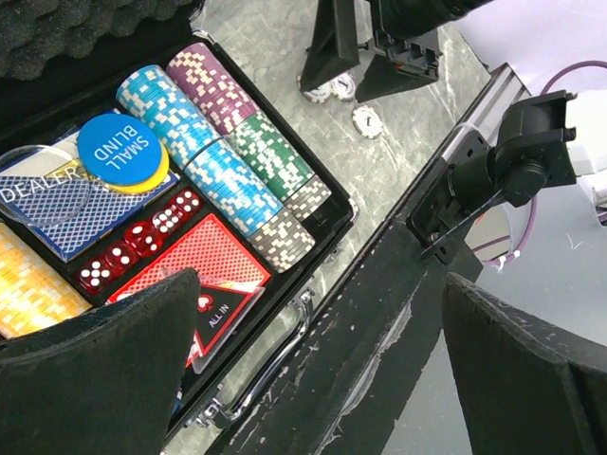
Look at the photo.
Prompt: Which is the closer of the two, the spot at pixel (x=523, y=163) or the spot at pixel (x=483, y=335)?
Response: spot at pixel (x=483, y=335)

Prompt: which of the spot at pixel (x=327, y=374) and the spot at pixel (x=127, y=404) does the camera see from farther away
Response: spot at pixel (x=327, y=374)

Prompt: Between the spot at pixel (x=606, y=126) and the spot at pixel (x=203, y=409), which is nearer the lens?
Response: spot at pixel (x=203, y=409)

Prompt: The spot at pixel (x=551, y=278) is how far from the camera (millimeters)? A rough figure will do. Digits only.
Response: 531

Prompt: Can you estimate how far the spot at pixel (x=127, y=404) is from the spot at pixel (x=327, y=374) (millimeters)? A rough figure will do. Digits only.
Response: 266

Prompt: Please determine how far apart the spot at pixel (x=523, y=163) and the spot at pixel (x=203, y=409) are. In millimeters, please. A rough figure will do. Digits only.
Response: 338

